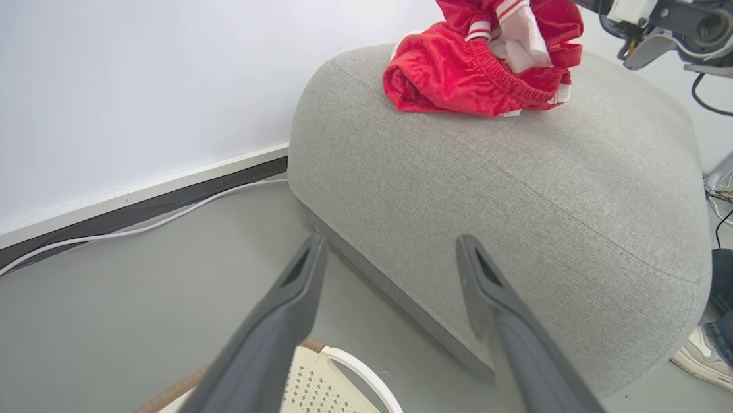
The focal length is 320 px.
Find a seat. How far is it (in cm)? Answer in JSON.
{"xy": [519, 198], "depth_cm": 30.4}
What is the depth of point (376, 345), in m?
0.452
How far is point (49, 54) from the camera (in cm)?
30.2
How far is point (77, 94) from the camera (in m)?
0.342
